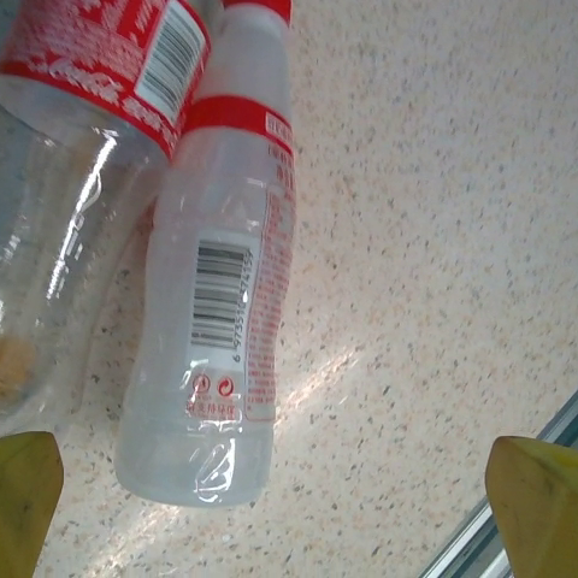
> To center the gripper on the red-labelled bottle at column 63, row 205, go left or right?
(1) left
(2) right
1
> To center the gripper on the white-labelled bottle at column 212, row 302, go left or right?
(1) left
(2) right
1
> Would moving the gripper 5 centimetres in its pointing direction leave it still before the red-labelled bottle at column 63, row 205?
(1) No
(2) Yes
2
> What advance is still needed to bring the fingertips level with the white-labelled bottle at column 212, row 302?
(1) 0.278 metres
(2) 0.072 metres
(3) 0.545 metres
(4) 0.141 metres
2
